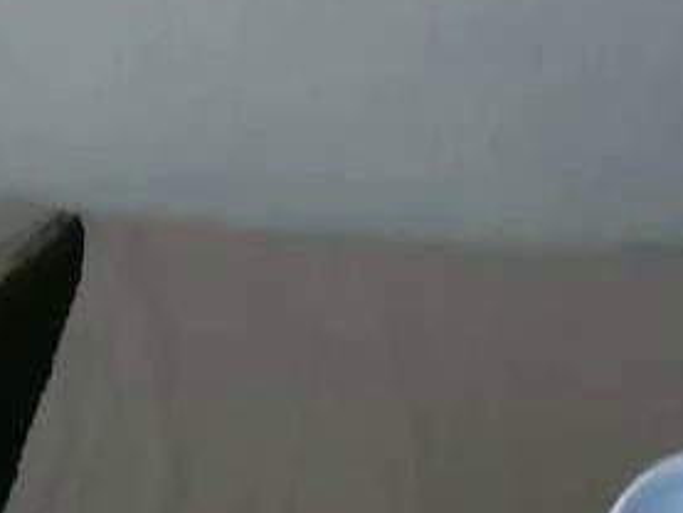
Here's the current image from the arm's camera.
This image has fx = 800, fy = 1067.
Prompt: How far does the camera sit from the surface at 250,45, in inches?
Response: Its depth is about 26.3 in.

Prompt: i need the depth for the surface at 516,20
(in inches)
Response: About 25.7 in.

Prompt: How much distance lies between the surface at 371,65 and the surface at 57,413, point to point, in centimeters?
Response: It's about 33.2 cm.

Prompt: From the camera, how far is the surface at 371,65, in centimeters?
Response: That's 66.9 cm.

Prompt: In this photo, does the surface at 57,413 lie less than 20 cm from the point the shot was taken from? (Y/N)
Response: N

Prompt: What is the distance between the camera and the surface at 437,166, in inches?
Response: Approximately 27.5 in.

